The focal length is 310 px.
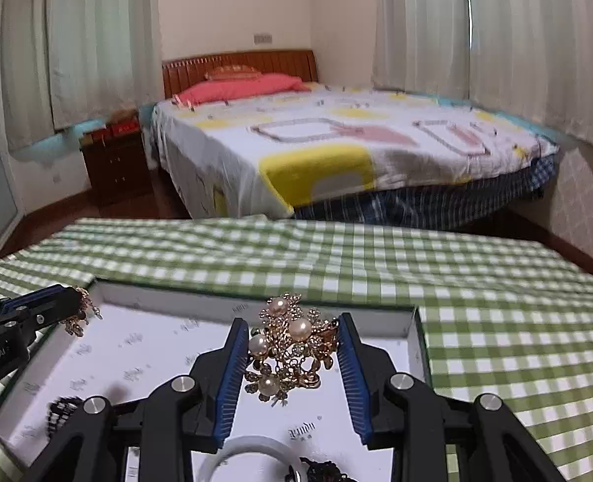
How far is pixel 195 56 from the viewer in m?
2.012

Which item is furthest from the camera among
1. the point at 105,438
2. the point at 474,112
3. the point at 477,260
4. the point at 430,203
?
the point at 474,112

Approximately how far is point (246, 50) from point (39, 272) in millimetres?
2524

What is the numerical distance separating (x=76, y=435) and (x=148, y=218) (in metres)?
1.805

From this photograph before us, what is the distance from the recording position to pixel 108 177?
1790mm

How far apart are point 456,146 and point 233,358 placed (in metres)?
0.871

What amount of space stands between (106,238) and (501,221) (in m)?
1.596

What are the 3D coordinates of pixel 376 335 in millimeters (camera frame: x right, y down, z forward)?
(69, 80, 244)

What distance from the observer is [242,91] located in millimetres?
1834

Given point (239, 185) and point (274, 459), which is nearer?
point (274, 459)

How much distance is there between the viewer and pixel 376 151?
1.790 ft

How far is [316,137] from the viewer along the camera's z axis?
1.986 ft

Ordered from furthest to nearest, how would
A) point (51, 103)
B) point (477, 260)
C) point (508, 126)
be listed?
point (51, 103)
point (508, 126)
point (477, 260)

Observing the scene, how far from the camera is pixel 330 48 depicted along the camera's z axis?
2.270 metres

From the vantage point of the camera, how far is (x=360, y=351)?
0.297ft

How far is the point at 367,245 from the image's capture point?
1.340ft

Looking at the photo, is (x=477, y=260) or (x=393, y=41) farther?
(x=393, y=41)

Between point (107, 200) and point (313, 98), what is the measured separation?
1.556m

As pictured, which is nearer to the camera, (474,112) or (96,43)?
(474,112)

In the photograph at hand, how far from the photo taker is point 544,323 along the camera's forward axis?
0.759 ft

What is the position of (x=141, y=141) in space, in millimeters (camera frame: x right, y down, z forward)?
(-1059, -692, 1813)

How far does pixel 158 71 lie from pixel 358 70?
5.050 feet

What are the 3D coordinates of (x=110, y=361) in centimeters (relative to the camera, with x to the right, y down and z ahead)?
(-17.0, 10.9, 22.2)
